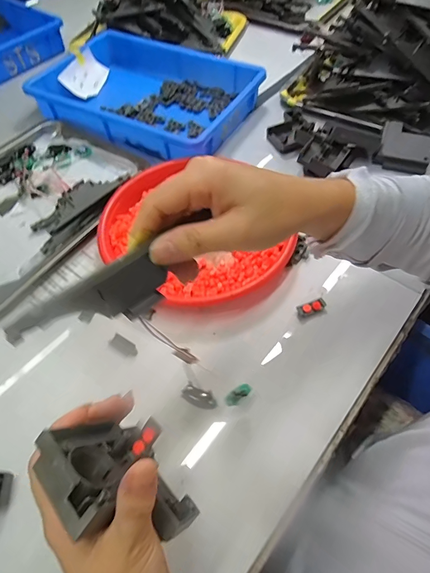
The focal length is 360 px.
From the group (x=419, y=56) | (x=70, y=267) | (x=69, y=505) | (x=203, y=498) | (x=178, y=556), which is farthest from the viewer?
(x=419, y=56)

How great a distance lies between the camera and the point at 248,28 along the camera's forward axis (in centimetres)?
87.9

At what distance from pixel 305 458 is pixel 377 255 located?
0.662 ft

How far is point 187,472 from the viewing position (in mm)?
333

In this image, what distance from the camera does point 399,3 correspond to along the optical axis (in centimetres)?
52.9

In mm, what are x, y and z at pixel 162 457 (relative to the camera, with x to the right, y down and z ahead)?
(-50, 163, 341)

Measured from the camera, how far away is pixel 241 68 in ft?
2.104

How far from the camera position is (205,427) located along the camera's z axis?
1.161 ft

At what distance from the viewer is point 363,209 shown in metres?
0.254

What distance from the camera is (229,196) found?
206 millimetres

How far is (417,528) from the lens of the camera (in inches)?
8.09

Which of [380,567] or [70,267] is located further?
[70,267]

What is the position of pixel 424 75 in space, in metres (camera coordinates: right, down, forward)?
(0.320, -0.322, 0.545)

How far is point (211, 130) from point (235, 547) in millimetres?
511

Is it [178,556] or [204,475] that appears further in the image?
[204,475]

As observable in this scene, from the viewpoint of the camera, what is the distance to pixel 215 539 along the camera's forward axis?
1.000 ft

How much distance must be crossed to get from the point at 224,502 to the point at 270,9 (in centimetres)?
97.7

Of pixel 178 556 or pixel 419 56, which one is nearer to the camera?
pixel 178 556

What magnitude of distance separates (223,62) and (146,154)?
0.775 ft

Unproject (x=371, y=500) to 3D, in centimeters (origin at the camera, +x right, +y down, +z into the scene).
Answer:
(11.3, 15.5, 25.9)

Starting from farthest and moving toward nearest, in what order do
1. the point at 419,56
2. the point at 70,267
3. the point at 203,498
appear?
the point at 419,56, the point at 70,267, the point at 203,498

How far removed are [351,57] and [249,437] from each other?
626 mm
